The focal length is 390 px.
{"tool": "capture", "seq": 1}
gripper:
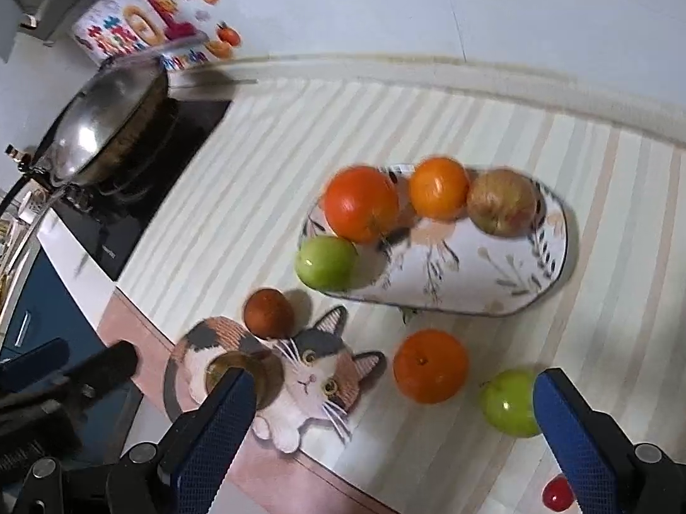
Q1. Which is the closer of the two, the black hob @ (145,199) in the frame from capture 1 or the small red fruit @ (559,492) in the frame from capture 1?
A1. the small red fruit

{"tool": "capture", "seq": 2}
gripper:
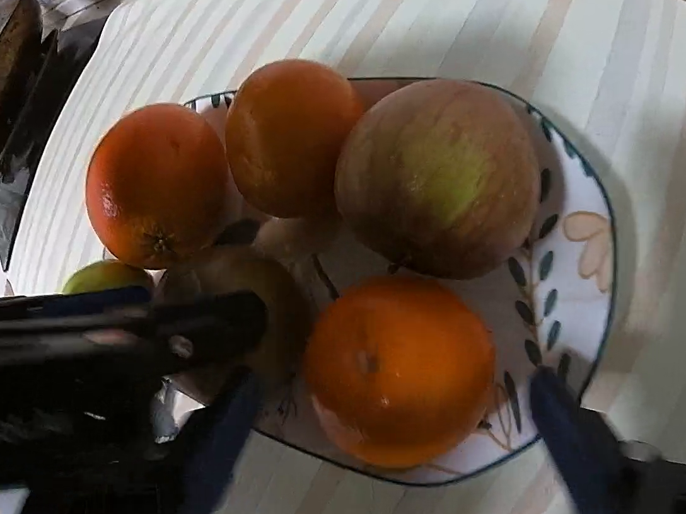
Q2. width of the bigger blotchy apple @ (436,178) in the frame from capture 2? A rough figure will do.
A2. 6 cm

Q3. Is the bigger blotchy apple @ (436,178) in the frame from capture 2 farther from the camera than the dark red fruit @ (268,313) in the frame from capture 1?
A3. no

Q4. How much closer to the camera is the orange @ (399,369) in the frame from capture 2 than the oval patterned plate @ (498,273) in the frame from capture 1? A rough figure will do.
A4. 25 cm

